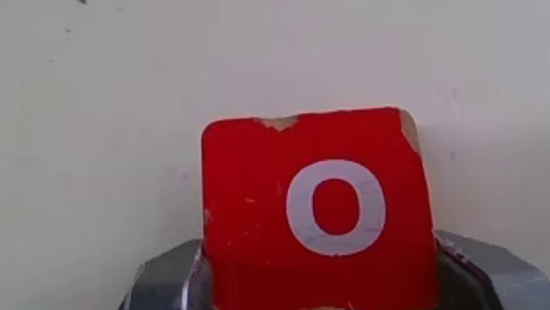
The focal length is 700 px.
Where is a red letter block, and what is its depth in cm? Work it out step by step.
Location: (319, 231)
Endpoints: (203, 227), (431, 215)
Span in pixels = √((431 - 203)² + (227 - 215)²) = 228 px
Physical span ≈ 3.1 cm
Distance = focal length · physical span / span in pixels = 700 · 3.1 / 228 = 9.5 cm
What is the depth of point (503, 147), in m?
0.118
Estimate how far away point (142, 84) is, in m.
0.125
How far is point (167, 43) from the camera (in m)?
0.129
